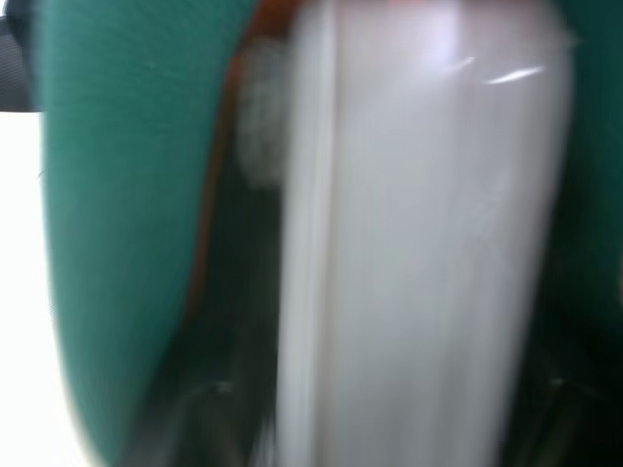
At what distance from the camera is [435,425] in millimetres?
59

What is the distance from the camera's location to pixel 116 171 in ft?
0.182

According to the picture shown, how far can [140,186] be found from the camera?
57 millimetres

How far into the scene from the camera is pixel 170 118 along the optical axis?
0.056 metres

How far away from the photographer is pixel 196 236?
0.062m

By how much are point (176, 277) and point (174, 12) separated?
38 millimetres

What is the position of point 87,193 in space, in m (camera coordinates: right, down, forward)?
(-0.031, -0.006, 0.055)

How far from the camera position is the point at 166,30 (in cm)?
5.3

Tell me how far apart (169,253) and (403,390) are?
0.041m

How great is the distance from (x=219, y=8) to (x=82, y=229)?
0.037m

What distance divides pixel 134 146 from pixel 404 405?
5.5 centimetres

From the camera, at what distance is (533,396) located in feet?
0.186

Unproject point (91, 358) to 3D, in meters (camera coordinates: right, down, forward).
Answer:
(-0.034, 0.019, 0.059)

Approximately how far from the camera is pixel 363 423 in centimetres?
5.8
